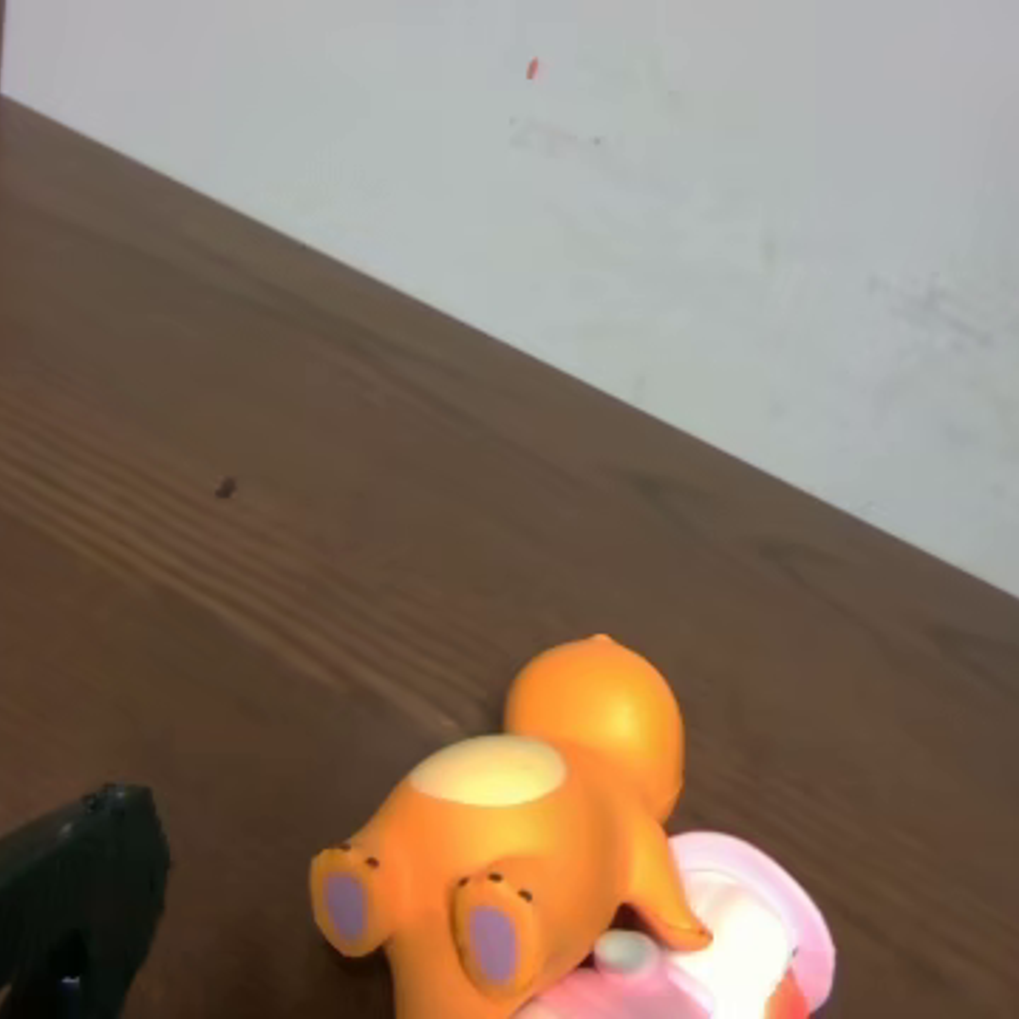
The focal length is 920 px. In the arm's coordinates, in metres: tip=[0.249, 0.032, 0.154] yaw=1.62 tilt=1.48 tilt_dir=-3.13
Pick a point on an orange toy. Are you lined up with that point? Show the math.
Orange toy: at (510, 847)
Where the gripper would land, going straight down: below the image
Error right in the image ≈ 0.023 m
Error up in the image ≈ 0.077 m
Image right, in the arm's axes = (cos(yaw), sin(yaw)) = (cos(1.62), sin(1.62)) = (-0.049, 0.999)
Image up, in the arm's axes = (-sin(yaw), cos(yaw)) = (-0.999, -0.049)
Move = error right × image right + error up × image up = 0.023 × (-0.049, 0.999) + 0.077 × (-0.999, -0.049) = (-0.078, 0.019) m
New position = tip + move = (0.249, 0.032) + (-0.078, 0.019) = (0.171, 0.051) m
Length of the move = √((-0.078)² + 0.019²) = 0.080 m
Lined up (within 0.02 m)? 0.080 ≥ 0.02, so no
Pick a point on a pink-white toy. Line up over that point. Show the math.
Pink-white toy: at (762, 972)
Where the gripper would land, going straight down: below the image
Error right in the image ≈ 0.100 m
Error up in the image ≈ 0.075 m
Image right, in the arm's axes = (cos(yaw), sin(yaw)) = (cos(1.62), sin(1.62)) = (-0.049, 0.999)
Image up, in the arm's axes = (-sin(yaw), cos(yaw)) = (-0.999, -0.049)
Move = error right × image right + error up × image up = 0.100 × (-0.049, 0.999) + 0.075 × (-0.999, -0.049) = (-0.080, 0.096) m
New position = tip + move = (0.249, 0.032) + (-0.080, 0.096) = (0.169, 0.128) m
Length of the move = √((-0.080)² + 0.096²) = 0.125 m
Lined up already (within 0.02 m)? 0.125 ≥ 0.02, so no
